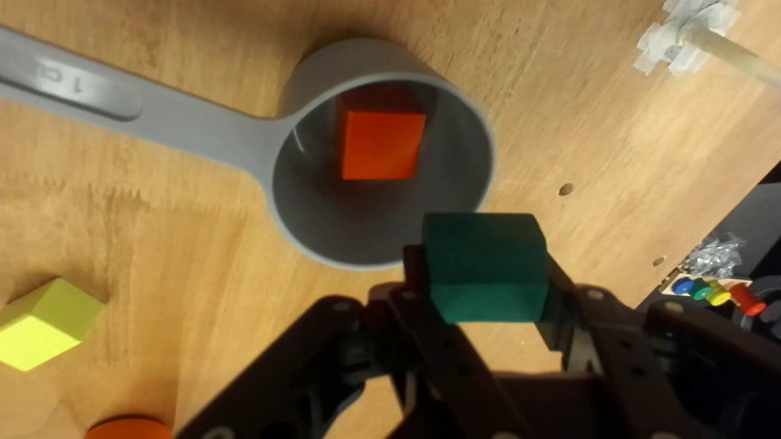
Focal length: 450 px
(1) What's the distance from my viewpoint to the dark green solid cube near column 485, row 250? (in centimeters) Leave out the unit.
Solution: 14.5
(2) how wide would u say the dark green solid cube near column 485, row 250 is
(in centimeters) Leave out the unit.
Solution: 4.0
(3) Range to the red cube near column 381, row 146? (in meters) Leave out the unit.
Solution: 0.181
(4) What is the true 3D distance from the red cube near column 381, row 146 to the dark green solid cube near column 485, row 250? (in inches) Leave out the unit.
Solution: 2.5
